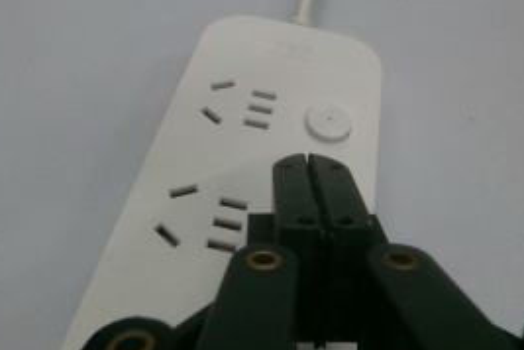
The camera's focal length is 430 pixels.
The span of the round switch button from edge to edge is 1.4 cm.
The straight-line distance between the round switch button at (328, 120) and the power strip at (240, 168) is 3.3 cm.
The distance from the camera to the power strip comes out to 12.5 cm.
The round switch button lies at roughly 13.6 cm from the camera.
